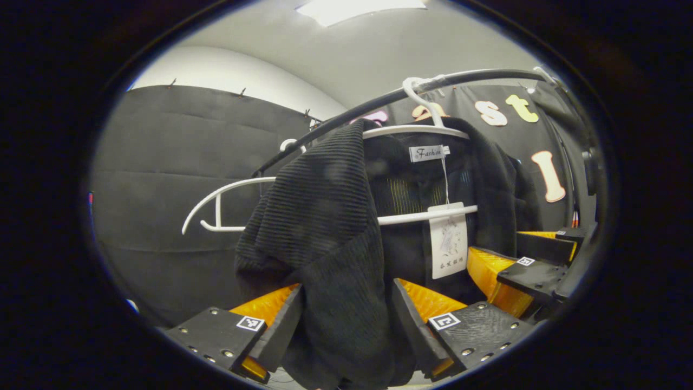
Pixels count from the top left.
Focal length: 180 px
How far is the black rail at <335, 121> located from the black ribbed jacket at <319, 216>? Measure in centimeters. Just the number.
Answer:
22
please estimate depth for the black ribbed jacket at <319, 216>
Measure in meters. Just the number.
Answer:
0.12
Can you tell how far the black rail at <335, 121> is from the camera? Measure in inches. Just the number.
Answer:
10
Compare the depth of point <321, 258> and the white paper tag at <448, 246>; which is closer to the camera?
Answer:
point <321, 258>
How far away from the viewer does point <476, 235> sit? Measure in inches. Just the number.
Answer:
6
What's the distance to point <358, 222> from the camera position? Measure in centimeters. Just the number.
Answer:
11
